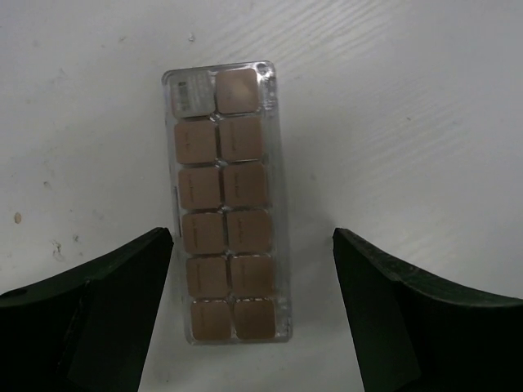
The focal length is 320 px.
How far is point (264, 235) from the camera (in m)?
0.150
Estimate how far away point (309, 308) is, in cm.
16.0
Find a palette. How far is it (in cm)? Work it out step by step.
Location: (225, 161)
Endpoints: (219, 65), (238, 343)
Size in the image = sqrt((238 - 219)^2 + (343 - 65)^2) = 279 px
Physical size: about 13.2 cm
Depth = focal length * physical size / size in the image = 320 * 13.2 / 279 = 15.1 cm
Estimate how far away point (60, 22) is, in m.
0.158
